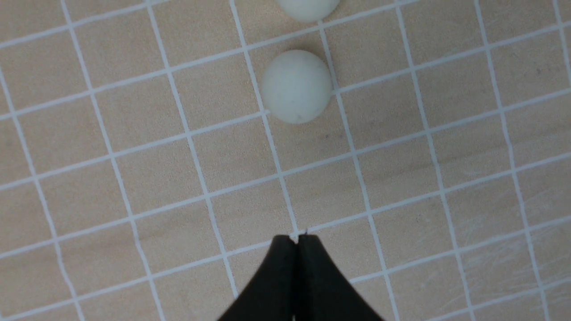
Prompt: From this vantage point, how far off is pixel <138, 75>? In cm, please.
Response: Close to 24.1 cm.

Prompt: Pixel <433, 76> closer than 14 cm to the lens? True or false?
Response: False.

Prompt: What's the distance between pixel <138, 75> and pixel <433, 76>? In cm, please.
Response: That's roughly 17.9 cm.

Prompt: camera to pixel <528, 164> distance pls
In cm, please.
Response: That's 26.0 cm.

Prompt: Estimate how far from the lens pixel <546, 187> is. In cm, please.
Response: About 26.2 cm from the camera.

